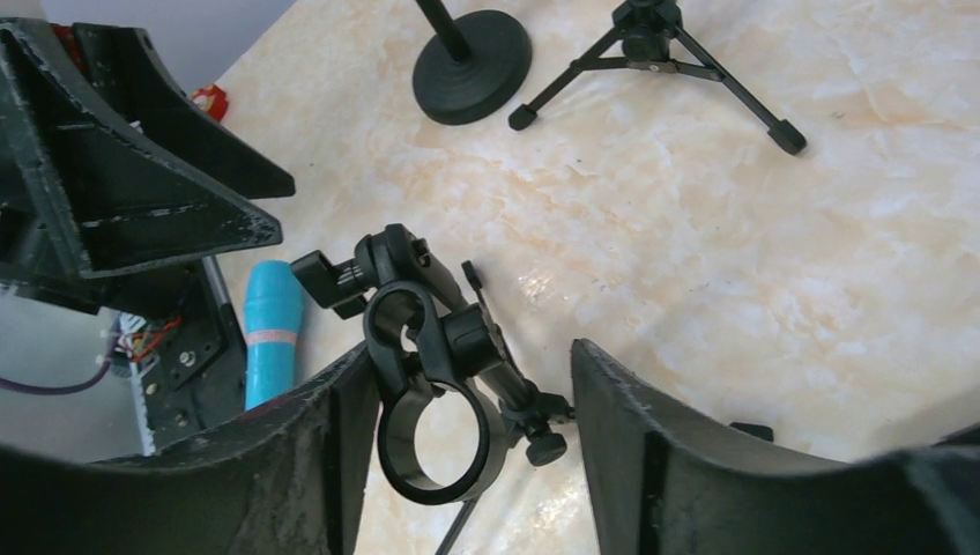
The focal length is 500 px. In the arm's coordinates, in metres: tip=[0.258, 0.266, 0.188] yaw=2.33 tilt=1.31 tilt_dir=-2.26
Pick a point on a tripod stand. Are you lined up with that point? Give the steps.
Tripod stand: pixel (647, 26)
Spot straight below the gripper: (477, 349)
Offset right in the image ≈ 0.065 m
Offset up in the image ≈ 0.222 m
Image right, in the arm's axes = (cos(yaw), sin(yaw)) = (cos(2.33), sin(2.33)) = (-0.688, 0.725)
Image up, in the arm's axes = (-sin(yaw), cos(yaw)) = (-0.725, -0.688)
Move = offset right × image right + offset up × image up = 0.065 × (-0.688, 0.725) + 0.222 × (-0.725, -0.688) = (-0.206, -0.106) m
Target = tip + move = (0.258, 0.266) + (-0.206, -0.106) = (0.052, 0.160) m
Distance to move = √((-0.206)² + (-0.106)²) = 0.232 m
Lined up (within 0.02 m)? 0.232 ≥ 0.02, so no
